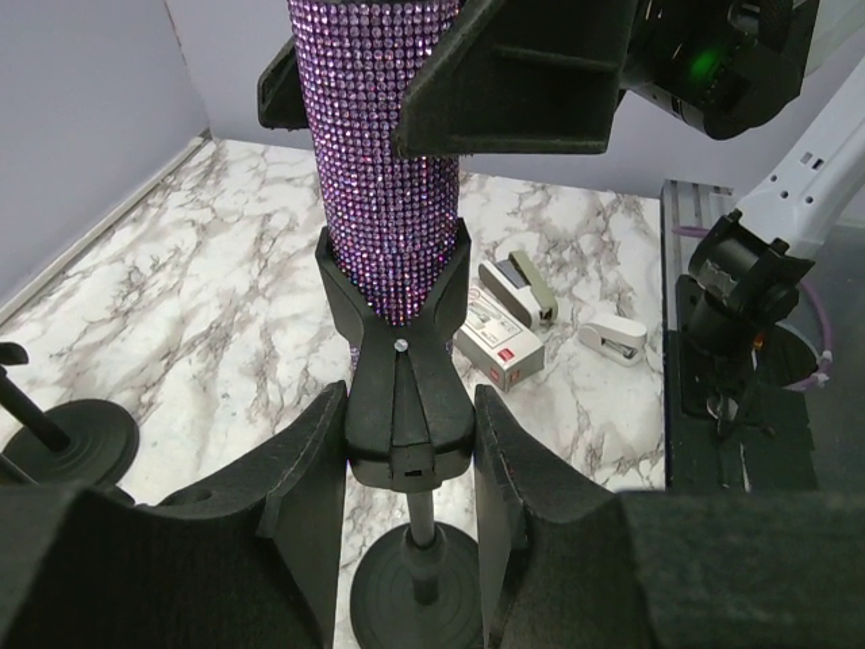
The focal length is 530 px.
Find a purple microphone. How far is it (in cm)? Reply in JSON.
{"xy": [388, 206], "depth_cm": 13.9}
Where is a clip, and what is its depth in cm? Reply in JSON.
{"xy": [614, 337], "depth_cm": 53.1}
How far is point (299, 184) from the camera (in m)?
0.773
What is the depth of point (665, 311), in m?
0.597
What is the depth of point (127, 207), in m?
0.738
